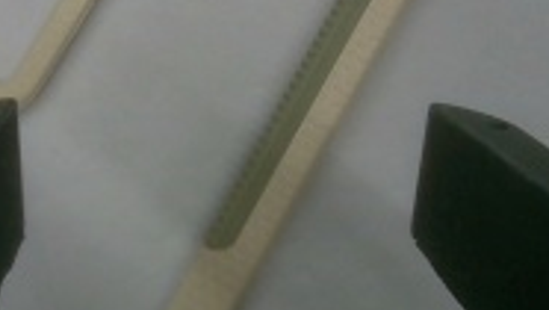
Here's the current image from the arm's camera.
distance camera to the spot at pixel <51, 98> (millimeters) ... 130
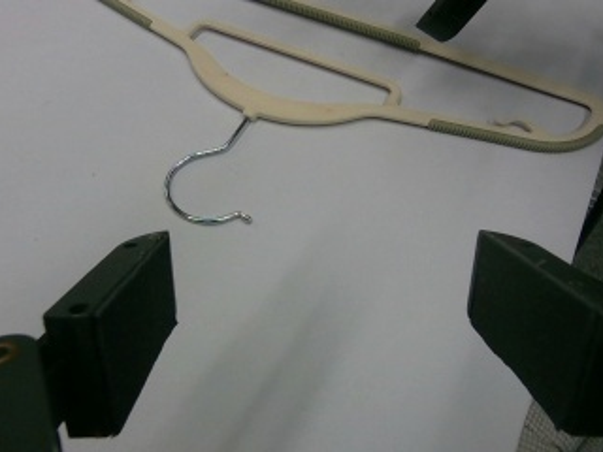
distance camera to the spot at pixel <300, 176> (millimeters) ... 224
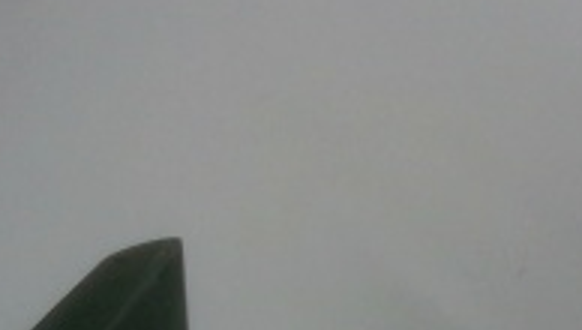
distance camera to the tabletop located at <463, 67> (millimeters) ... 278
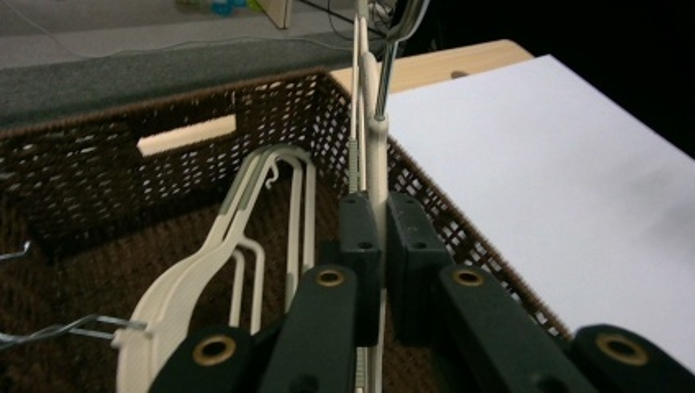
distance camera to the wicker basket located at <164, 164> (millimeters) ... 294
